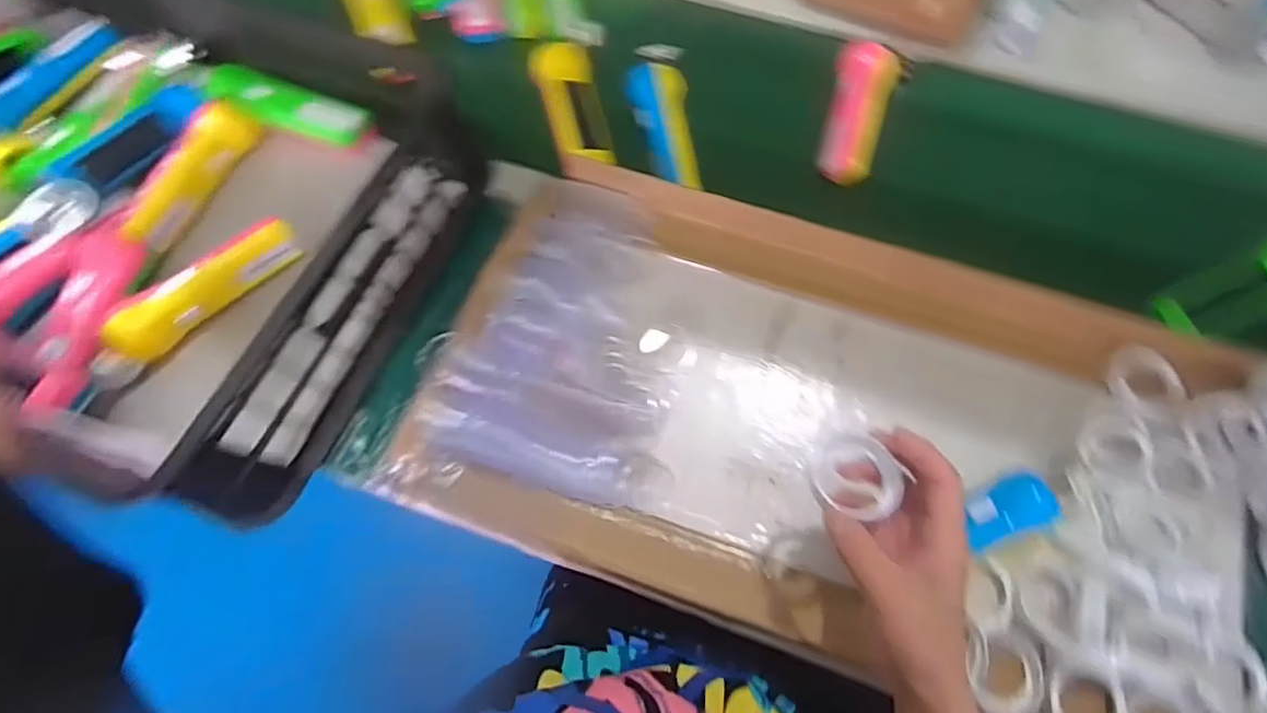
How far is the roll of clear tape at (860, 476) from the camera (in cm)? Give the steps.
Opposite edges: (809, 476), (911, 476)
Real size ≈ 6.3 cm
Size in pixels = 911 - 809 = 102 px
Focal length ≈ 620 px
Distance = focal length × real size / size in pixels = 620 × 6.3 / 102 = 38.3 cm
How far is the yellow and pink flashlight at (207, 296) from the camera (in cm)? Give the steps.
Opposite edges: (90, 370), (293, 228)
Real size ≈ 22.0 cm
Size in pixels = √((293 - 90)² + (370 - 228)²) = 248 px
Distance = focal length × real size / size in pixels = 620 × 22.0 / 248 = 55.0 cm
